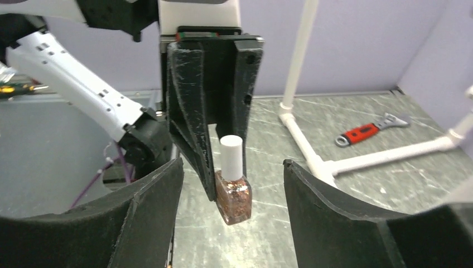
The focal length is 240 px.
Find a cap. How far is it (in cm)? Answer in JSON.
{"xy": [231, 152], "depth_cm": 16.5}
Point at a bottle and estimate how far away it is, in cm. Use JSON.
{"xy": [234, 196], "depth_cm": 17.5}
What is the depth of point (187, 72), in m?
0.17
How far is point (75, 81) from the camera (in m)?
0.37
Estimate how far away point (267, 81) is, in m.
0.74
